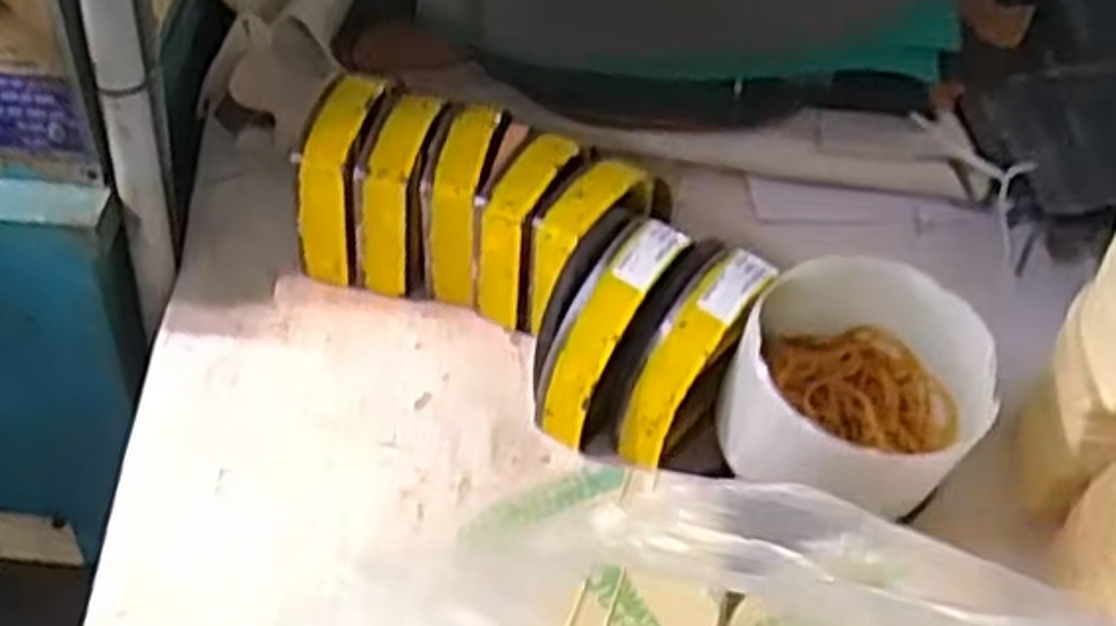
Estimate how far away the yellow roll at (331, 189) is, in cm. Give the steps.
Edges: (352, 74), (312, 279)
Actual span ≈ 12.9 cm
Span in the image = √((352 - 312)² + (279 - 74)²) = 209 px
Focal length ≈ 1190 px
Distance from the camera = focal length · actual span / span in the image = 1190 · 12.9 / 209 = 73.4 cm
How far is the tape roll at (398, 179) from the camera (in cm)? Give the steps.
Edges: (413, 94), (373, 291)
Actual span ≈ 12.3 cm
Span in the image = √((413 - 373)² + (291 - 94)²) = 201 px
Distance from the camera = focal length · actual span / span in the image = 1190 · 12.3 / 201 = 72.8 cm
